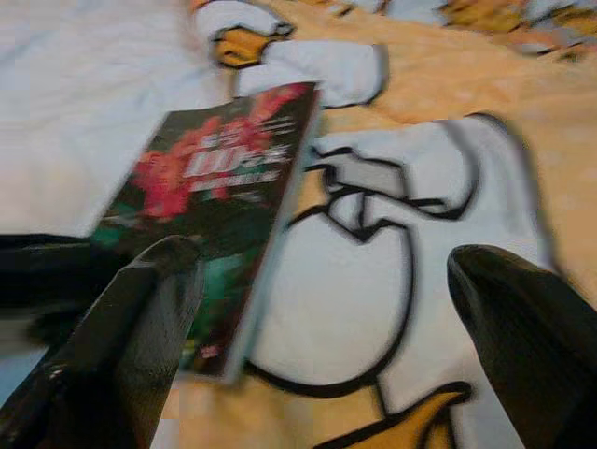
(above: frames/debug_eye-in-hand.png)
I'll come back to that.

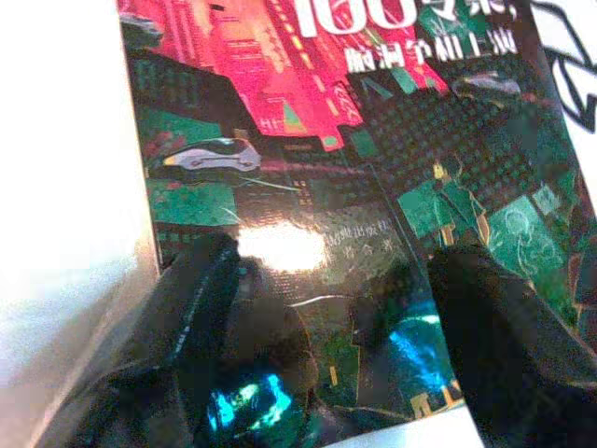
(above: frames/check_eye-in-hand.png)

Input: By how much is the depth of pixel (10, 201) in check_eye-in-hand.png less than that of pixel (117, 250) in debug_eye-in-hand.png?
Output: 4.9 inches
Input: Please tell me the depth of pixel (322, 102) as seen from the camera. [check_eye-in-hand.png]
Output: 4.6 inches
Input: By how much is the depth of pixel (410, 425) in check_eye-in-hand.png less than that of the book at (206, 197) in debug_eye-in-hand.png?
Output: 4.8 inches
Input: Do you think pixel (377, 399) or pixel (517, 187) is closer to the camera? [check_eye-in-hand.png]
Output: pixel (377, 399)
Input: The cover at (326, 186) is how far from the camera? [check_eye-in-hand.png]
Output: 4.4 inches
